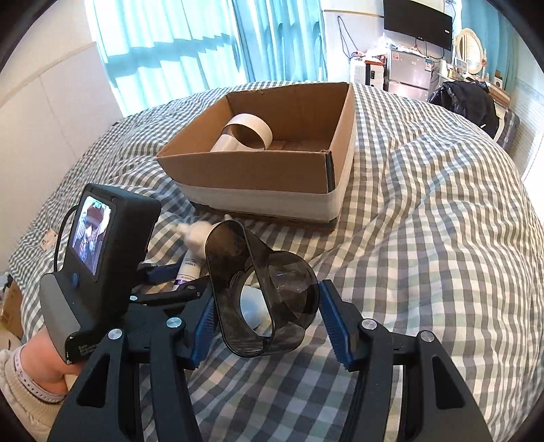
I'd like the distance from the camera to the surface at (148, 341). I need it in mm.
62 mm.
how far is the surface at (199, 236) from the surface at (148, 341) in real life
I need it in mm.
152 mm.
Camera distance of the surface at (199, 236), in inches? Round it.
8 in.
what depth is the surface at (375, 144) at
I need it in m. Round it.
0.31 m.
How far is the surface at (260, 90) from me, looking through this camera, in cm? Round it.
29 cm.
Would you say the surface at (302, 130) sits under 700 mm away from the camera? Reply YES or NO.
YES.
